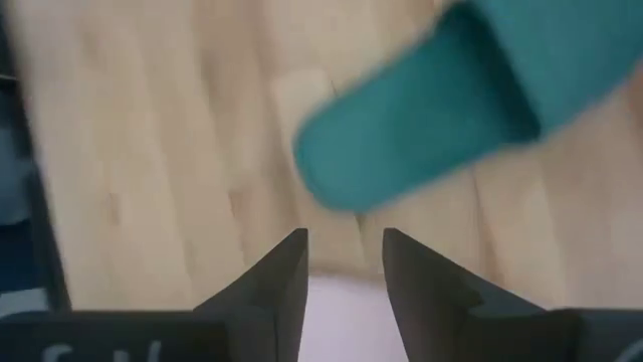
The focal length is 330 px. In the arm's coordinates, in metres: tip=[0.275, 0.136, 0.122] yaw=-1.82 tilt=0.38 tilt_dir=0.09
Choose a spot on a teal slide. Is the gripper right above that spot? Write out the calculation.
Teal slide: at (520, 59)
Going straight down, the gripper lands at: (357, 211)
Gap right in the picture ≈ 0.090 m
Gap up in the picture ≈ 0.086 m
Picture right, in the arm's axes = (cos(yaw), sin(yaw)) = (cos(-1.82), sin(-1.82)) = (-0.247, -0.969)
Picture up, in the arm's axes = (-sin(yaw), cos(yaw)) = (0.969, -0.247)
Move = gap right · picture right + gap up · picture up = 0.090 · (-0.247, -0.969) + 0.086 · (0.969, -0.247) = (0.061, -0.108) m
Target = tip + move = (0.275, 0.136) + (0.061, -0.108) = (0.336, 0.028) m
Length of the move = √(0.061² + (-0.108)²) = 0.124 m
Lined up (within 0.02 m)? 0.124 ≥ 0.02, so no
